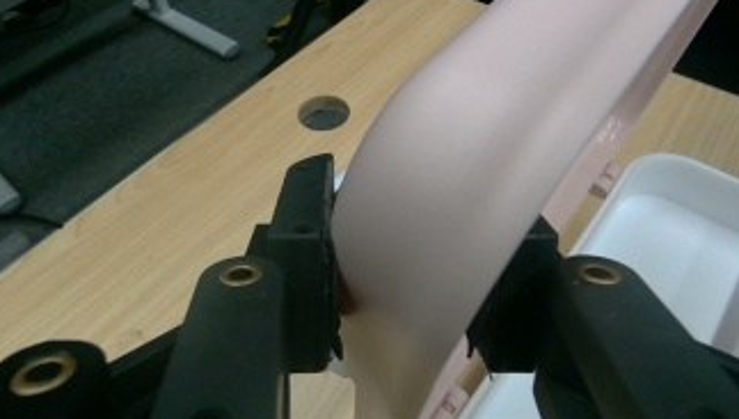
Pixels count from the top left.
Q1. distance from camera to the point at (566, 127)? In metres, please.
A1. 0.067

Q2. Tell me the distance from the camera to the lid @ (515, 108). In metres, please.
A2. 0.068

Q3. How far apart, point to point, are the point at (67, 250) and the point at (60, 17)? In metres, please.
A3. 1.752

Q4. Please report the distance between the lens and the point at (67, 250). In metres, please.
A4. 0.388

